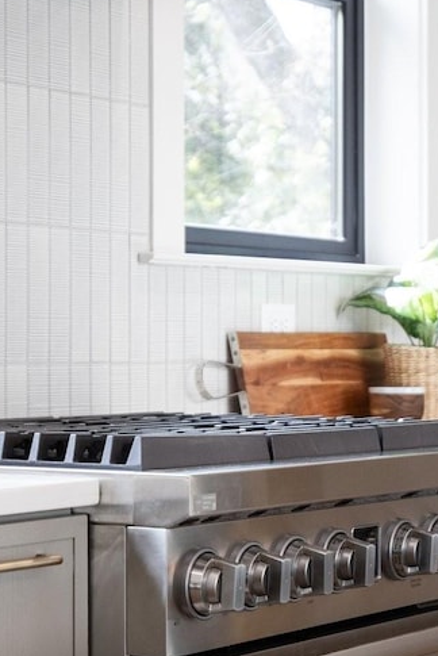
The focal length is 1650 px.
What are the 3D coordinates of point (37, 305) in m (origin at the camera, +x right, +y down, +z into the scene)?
(-0.29, -0.04, 2.62)

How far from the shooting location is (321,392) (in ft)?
10.2

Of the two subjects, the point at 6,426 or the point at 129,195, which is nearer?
the point at 6,426

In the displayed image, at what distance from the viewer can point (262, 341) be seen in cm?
305

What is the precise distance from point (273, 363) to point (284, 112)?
670mm

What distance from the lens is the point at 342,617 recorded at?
6.78 feet

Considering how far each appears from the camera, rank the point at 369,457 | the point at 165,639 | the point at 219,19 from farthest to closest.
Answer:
the point at 219,19 → the point at 369,457 → the point at 165,639

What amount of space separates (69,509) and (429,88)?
6.51ft

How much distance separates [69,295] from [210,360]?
1.26 feet

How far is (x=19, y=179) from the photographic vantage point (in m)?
2.60

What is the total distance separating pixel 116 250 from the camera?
2.79 meters

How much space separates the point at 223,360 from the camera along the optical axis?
119 inches

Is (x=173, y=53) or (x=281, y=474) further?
(x=173, y=53)

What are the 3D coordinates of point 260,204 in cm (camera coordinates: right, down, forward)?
(8, -25, 336)

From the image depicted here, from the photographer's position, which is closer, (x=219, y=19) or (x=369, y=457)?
(x=369, y=457)

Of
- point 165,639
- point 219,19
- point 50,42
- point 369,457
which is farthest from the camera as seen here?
point 219,19

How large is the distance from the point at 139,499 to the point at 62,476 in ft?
0.33

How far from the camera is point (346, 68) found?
360 cm

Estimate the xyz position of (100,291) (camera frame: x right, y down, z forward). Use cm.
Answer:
(-20, -6, 275)

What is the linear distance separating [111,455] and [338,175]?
1788mm

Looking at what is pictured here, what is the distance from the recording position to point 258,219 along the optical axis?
3.36m

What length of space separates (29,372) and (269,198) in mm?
938

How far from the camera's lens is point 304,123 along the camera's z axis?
3506 millimetres
